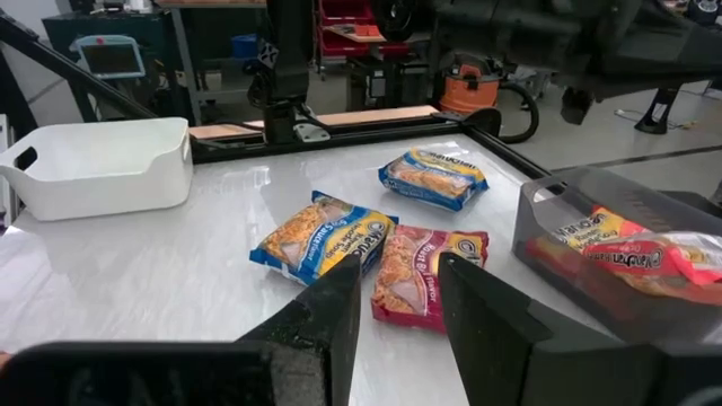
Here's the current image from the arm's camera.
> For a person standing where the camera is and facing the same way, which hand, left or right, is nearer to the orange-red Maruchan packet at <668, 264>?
Right
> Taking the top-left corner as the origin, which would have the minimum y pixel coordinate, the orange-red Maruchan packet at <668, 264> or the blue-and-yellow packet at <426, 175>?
The blue-and-yellow packet
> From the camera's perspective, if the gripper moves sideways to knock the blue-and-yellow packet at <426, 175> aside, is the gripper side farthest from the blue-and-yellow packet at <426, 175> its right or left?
Left
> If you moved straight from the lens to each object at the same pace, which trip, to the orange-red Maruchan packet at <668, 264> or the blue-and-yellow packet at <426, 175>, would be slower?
The blue-and-yellow packet
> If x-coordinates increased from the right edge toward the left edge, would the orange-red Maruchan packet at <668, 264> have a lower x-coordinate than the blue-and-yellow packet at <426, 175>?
Yes
